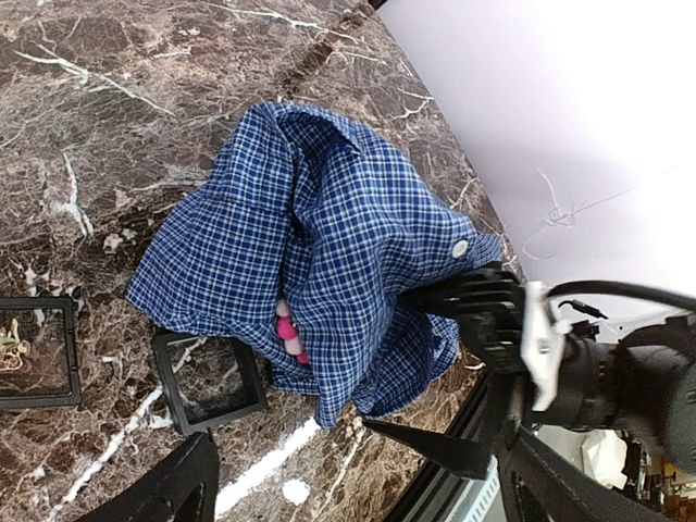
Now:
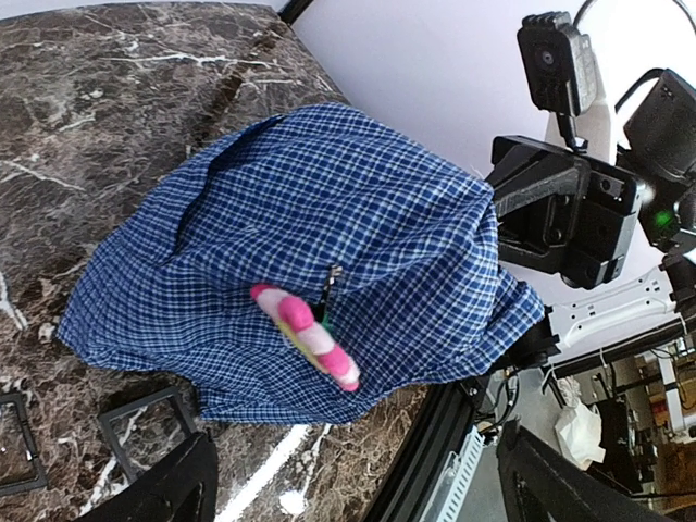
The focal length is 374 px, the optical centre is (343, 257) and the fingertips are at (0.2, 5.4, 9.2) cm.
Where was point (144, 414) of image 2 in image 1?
[201, 346]
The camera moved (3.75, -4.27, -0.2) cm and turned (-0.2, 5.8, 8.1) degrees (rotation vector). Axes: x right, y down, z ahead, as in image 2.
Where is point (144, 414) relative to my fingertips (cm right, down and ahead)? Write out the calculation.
Same point in image 1: (201, 346)
Lens distortion: too large to triangulate
Estimated depth: about 24.7 cm
Right of the camera: about -15.7 cm
Down from the camera: about 12.4 cm
Offset = (right, down, depth) - fingertips = (-15.7, 12.4, 24.7) - (0.2, 5.4, 9.2) = (-15.9, 7.0, 15.5) cm
Is that point where the fingertips would close? no
